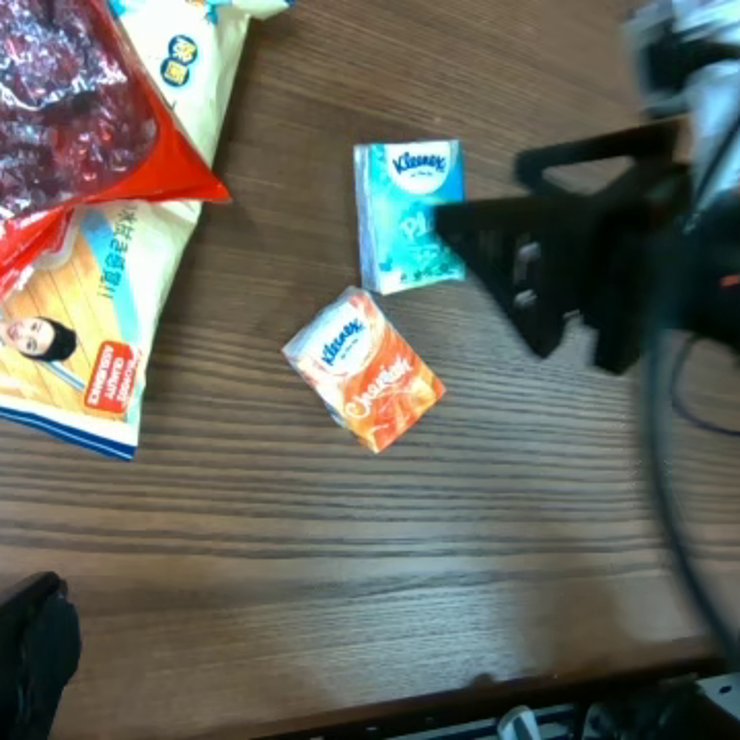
open gripper how much for the orange Kleenex pack, in centimetres?
Answer: about 5.0 centimeters
